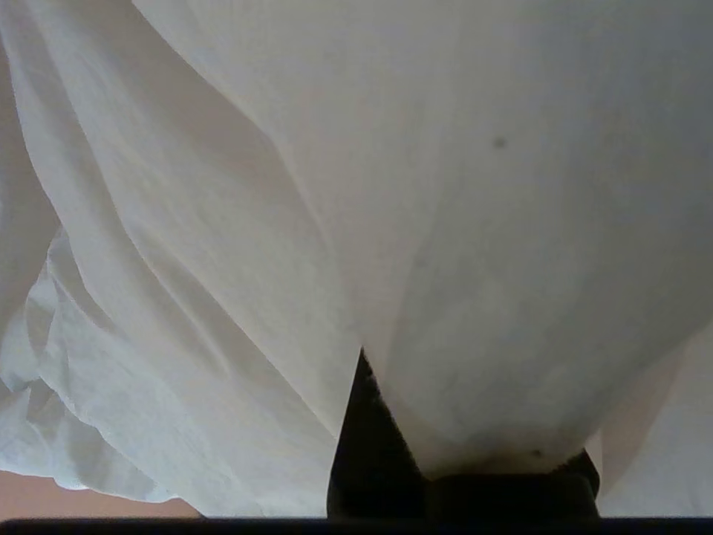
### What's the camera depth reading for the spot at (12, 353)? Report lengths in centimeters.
51.2 cm

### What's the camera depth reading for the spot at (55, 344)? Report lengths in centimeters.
40.1 cm

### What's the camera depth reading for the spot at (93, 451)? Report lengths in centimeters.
45.9 cm

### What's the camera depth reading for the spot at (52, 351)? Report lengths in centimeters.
40.5 cm

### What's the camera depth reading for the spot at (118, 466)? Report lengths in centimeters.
46.0 cm

